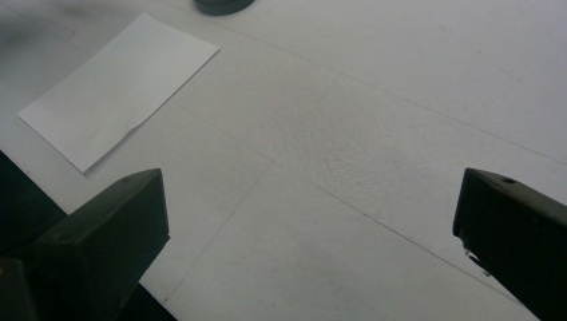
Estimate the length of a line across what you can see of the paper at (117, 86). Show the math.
Real span ~ 14.6 cm
Edges: (51, 143), (181, 32)
Span in pixels = sqrt((181 - 51)**2 + (143 - 32)**2) = 171 px
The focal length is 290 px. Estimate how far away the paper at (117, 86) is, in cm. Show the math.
Depth = focal length * real span / span in pixels = 290 * 14.6 / 171 = 24.8 cm
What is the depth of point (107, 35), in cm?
28.5
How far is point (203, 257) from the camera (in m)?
0.17
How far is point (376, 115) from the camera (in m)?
0.21
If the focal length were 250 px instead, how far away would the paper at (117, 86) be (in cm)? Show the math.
Depth = focal length * real span / span in pixels = 250 * 14.6 / 171 = 21.3 cm
